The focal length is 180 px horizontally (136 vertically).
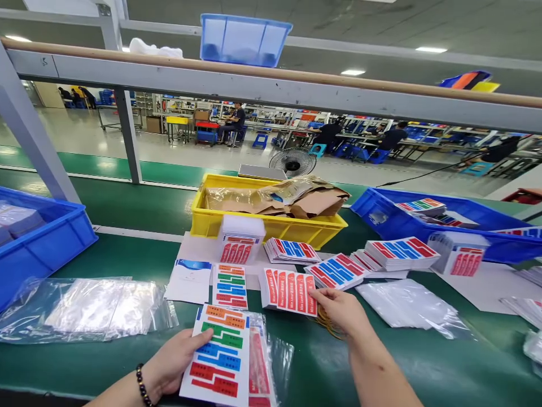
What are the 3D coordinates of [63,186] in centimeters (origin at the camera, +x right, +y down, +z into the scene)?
(-50.7, -5.9, 30.8)

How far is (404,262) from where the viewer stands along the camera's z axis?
68.3cm

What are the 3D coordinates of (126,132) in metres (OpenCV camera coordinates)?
(-0.580, -0.397, 0.597)

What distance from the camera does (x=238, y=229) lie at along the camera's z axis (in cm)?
47.6

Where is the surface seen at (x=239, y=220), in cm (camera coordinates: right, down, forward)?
(-8.6, 6.2, 50.2)

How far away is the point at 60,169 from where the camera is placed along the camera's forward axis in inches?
11.51

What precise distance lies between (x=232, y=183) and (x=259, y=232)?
1.197 feet

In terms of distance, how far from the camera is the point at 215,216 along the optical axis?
1.758 feet

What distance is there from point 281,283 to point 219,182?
52.7 centimetres

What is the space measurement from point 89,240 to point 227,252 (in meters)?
0.409

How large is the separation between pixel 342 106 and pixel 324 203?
32.3 cm

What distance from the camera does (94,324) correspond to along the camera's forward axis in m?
0.258

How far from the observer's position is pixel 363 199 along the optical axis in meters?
1.101

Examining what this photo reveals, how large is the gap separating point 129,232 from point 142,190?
391 mm

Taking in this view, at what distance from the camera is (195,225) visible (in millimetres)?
538

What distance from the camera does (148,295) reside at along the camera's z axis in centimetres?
34.0

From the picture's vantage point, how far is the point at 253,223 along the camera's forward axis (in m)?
0.511

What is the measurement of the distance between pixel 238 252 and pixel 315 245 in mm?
323
